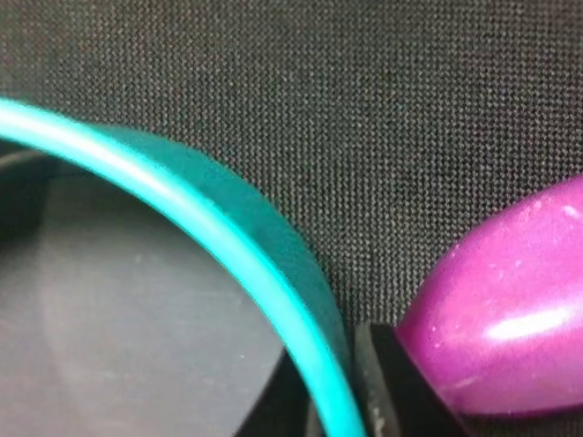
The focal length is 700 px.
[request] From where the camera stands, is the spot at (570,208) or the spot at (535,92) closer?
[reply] The spot at (570,208)
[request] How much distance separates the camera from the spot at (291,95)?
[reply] 18.8 centimeters
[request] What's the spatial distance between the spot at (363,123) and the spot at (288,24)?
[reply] 3.3 centimeters
